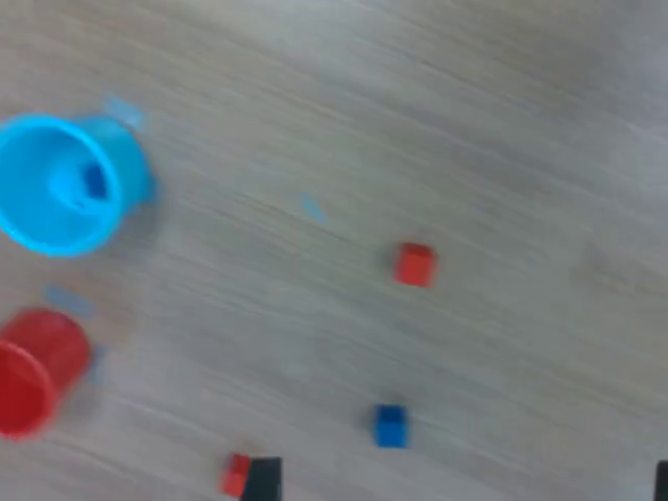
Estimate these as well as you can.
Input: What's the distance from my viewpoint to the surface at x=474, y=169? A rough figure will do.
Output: 0.47 metres
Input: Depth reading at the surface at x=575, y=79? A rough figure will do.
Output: 0.44 metres
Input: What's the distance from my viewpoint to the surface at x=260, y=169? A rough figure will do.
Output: 0.49 metres
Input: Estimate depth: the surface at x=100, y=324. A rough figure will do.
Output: 0.56 metres
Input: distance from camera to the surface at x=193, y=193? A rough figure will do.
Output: 0.50 metres
